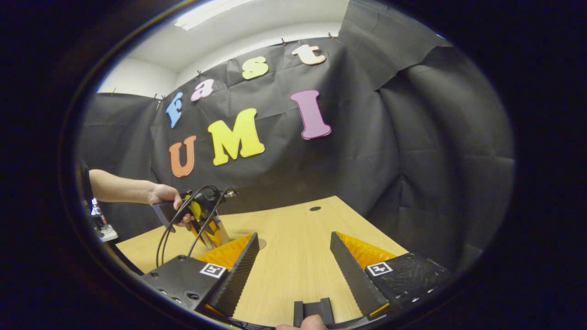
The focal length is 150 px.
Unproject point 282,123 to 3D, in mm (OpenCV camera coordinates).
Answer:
(-73, -285, 775)

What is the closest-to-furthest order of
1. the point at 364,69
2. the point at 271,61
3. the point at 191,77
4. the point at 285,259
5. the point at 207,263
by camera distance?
the point at 207,263, the point at 285,259, the point at 364,69, the point at 271,61, the point at 191,77

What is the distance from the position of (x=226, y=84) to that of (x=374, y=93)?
41.27 inches

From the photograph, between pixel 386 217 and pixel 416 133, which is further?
pixel 386 217

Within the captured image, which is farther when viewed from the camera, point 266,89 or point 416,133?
point 266,89

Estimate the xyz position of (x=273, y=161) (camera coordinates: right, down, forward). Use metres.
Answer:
(-0.120, -0.048, 0.781)

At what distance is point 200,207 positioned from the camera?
31.3 cm

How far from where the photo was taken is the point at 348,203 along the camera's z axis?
74.2 centimetres

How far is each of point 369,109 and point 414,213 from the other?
67.9cm

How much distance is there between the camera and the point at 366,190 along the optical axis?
70.5 centimetres

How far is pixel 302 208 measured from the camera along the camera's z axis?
70.4cm

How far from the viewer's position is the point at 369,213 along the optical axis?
27.90 inches

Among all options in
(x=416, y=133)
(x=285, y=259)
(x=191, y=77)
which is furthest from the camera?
(x=191, y=77)

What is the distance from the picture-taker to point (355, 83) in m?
0.673

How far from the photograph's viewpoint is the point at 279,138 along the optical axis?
777mm

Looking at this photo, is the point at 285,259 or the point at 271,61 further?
the point at 271,61

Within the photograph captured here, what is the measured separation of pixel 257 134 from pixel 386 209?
885mm

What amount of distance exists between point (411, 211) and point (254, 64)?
1.534 metres

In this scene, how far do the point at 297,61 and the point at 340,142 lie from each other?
0.744m

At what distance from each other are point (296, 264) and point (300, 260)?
21mm

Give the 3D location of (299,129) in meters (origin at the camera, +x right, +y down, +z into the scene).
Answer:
(0.017, -0.238, 0.748)

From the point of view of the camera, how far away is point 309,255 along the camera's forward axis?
0.999 feet

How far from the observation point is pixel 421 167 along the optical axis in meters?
0.496
